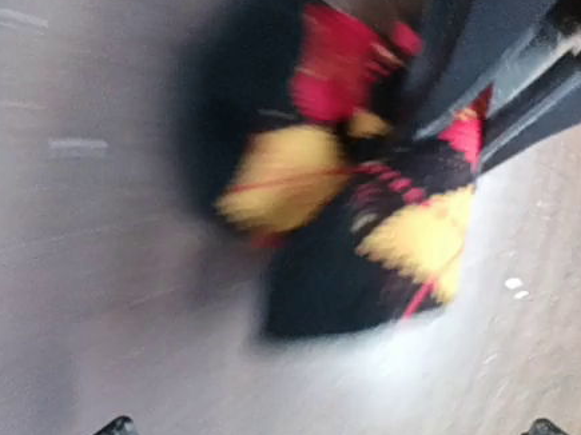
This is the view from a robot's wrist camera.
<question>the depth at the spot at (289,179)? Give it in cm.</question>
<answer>13 centimeters</answer>
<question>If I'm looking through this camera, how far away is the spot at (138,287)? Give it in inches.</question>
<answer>6 inches</answer>
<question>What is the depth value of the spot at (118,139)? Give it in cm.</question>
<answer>14 centimeters</answer>
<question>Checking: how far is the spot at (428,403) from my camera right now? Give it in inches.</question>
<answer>7 inches</answer>
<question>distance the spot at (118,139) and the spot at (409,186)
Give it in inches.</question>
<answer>4 inches</answer>
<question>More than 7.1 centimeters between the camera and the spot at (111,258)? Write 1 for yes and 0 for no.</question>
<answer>1</answer>
